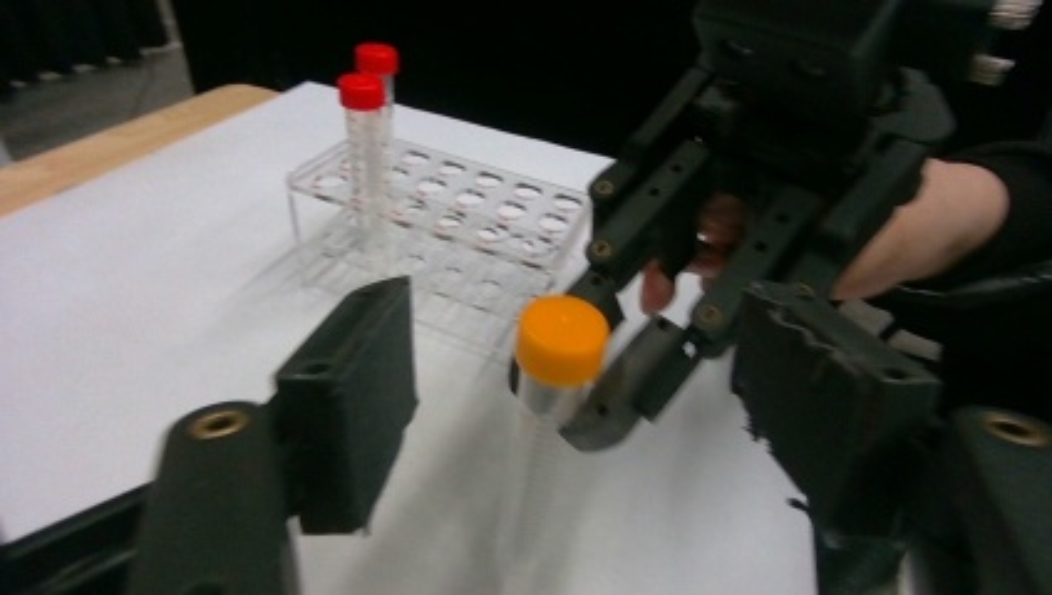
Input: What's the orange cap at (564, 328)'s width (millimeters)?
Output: 19 millimeters.
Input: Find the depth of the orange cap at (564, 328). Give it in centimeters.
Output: 12.8 centimeters.
